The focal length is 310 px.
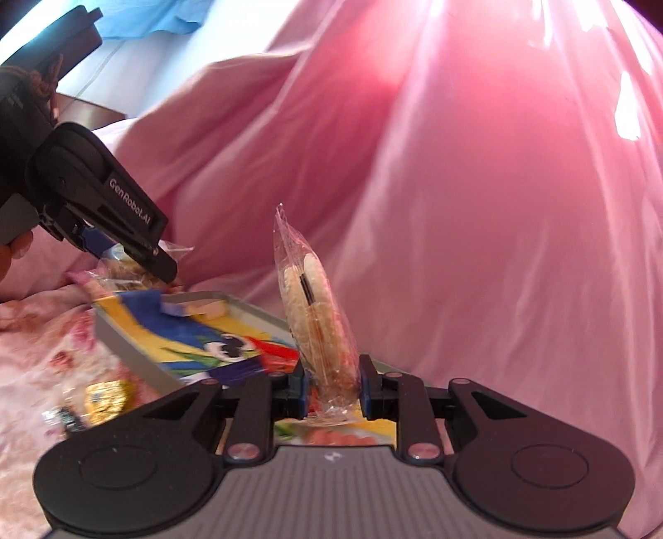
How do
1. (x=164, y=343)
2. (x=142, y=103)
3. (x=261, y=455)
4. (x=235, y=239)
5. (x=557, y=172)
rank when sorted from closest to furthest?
(x=261, y=455) → (x=164, y=343) → (x=557, y=172) → (x=235, y=239) → (x=142, y=103)

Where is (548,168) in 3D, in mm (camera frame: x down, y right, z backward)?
(-182, 329, -360)

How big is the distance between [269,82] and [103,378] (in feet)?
1.695

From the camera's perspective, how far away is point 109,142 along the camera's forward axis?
1.729 ft

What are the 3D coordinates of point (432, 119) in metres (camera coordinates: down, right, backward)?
(-0.231, 0.135, -0.362)

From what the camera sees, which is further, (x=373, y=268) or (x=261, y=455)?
(x=373, y=268)

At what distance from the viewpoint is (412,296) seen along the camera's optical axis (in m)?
0.396

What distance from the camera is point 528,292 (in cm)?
36.3

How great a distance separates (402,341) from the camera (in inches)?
15.95

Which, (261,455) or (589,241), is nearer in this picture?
(261,455)

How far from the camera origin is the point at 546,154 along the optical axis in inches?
14.21

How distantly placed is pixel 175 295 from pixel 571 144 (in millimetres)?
655

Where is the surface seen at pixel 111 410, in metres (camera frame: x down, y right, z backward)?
(0.123, -0.222, -0.228)

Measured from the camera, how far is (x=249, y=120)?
1.553ft

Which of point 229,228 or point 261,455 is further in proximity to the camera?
point 229,228

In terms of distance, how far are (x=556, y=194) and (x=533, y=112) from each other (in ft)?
0.486

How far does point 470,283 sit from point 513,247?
8.3cm

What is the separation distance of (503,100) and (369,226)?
30.7 cm

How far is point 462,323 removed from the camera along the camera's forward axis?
385 millimetres

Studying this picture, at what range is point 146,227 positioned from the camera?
0.476 feet

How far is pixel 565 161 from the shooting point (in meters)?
0.354

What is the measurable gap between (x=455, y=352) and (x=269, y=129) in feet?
1.345

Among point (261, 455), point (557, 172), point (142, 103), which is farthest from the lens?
point (142, 103)
